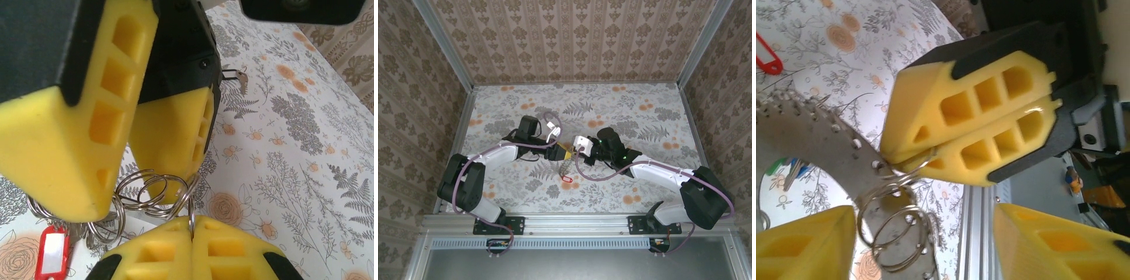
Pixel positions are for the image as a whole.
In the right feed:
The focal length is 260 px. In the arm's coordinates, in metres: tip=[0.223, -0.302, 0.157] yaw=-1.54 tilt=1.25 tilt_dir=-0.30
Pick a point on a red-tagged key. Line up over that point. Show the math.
Red-tagged key: pixel (756, 48)
Spot straight below the gripper: (924, 215)
Gap right in the picture ≈ -0.076 m
Gap up in the picture ≈ 0.165 m
Picture right, in the arm's axes = (cos(yaw), sin(yaw)) = (cos(-1.54), sin(-1.54)) = (0.031, -1.000)
Picture up, in the arm's axes = (-sin(yaw), cos(yaw)) = (1.000, 0.031)
Move = gap right · picture right + gap up · picture up = -0.076 · (0.031, -1.000) + 0.165 · (1.000, 0.031) = (0.163, 0.081) m
New position = tip + move = (0.223, -0.302) + (0.163, 0.081) = (0.386, -0.221) m
Distance to move = √(0.163² + 0.081²) = 0.182 m
Lined up to begin with (within 0.02 m)? 0.182 ≥ 0.02, so no
